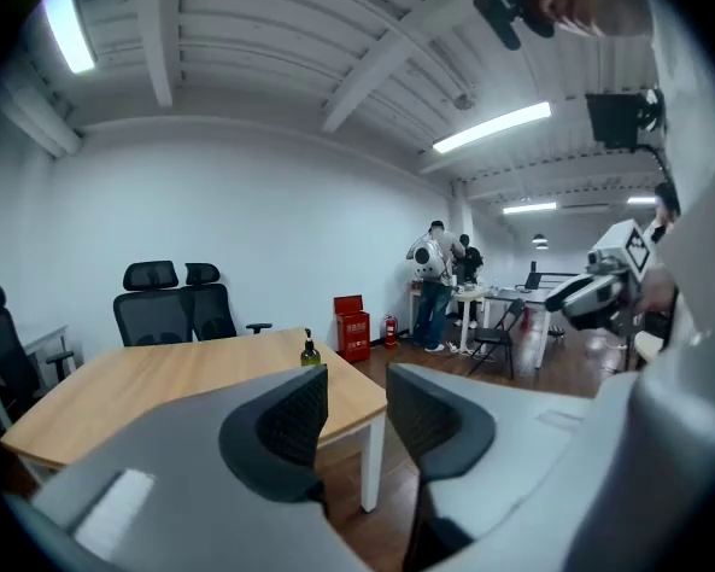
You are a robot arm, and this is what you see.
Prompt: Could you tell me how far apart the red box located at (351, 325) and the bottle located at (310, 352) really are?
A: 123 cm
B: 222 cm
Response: A

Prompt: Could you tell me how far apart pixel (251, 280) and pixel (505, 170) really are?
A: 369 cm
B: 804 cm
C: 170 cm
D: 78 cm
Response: A

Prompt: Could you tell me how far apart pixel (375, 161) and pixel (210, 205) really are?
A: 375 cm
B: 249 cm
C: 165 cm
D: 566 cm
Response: C

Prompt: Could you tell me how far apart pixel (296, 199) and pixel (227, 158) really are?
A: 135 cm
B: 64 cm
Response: B

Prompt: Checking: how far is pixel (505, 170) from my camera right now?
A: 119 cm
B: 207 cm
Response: B

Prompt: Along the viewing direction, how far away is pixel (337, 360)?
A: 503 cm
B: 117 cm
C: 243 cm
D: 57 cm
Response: D

